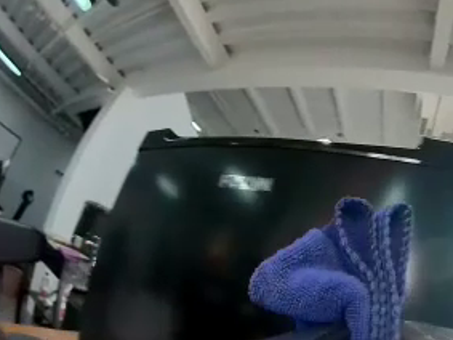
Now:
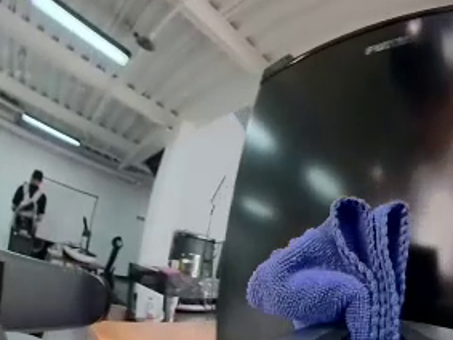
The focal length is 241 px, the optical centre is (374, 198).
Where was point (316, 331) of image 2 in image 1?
on the gripper
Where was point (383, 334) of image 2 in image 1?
on the gripper
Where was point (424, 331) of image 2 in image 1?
on the gripper
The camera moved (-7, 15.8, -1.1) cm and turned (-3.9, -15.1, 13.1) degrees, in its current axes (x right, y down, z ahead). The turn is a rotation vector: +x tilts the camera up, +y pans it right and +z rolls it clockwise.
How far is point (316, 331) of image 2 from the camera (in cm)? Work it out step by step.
In image 1: it moves with the camera, so can't triangulate
Estimated depth ≈ 9.1 cm
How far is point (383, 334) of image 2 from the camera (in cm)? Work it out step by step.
In image 1: it moves with the camera, so can't triangulate
Estimated depth ≈ 8.7 cm
